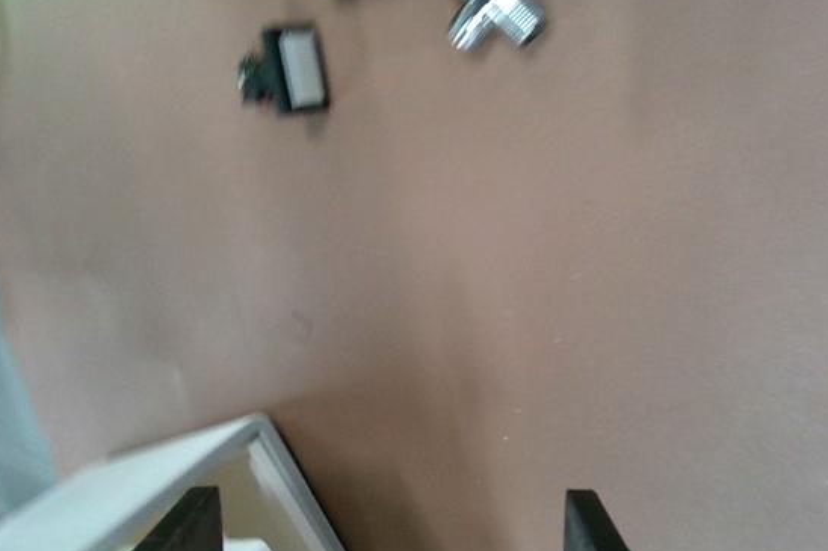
### The drawer at (277, 530): does the gripper go up or down in its camera picture to point straight at it?
Should be down.

### Camera-to-drawer at (277, 530) range? Round it.
Estimated at 52 centimeters.

### how far forward must the claw go to be level with the metal fitting at (491, 9)
Round it.
13 centimeters from the fingertips.

### Where's the drawer at (277, 530) relative to the claw, left or right?
Should be left.

